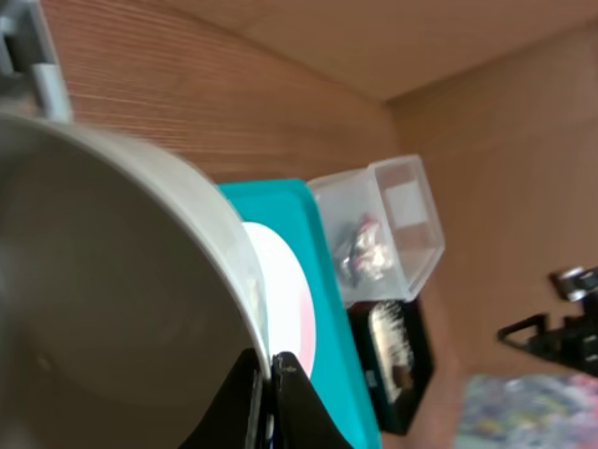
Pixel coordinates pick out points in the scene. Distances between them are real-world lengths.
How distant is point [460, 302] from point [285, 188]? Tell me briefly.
32.1 inches

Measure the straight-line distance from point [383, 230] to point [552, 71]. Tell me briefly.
Around 28.9 inches.

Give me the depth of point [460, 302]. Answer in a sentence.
The camera is 44.7 inches from point [460, 302].

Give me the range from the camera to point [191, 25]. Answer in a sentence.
It's 17.2 inches away.

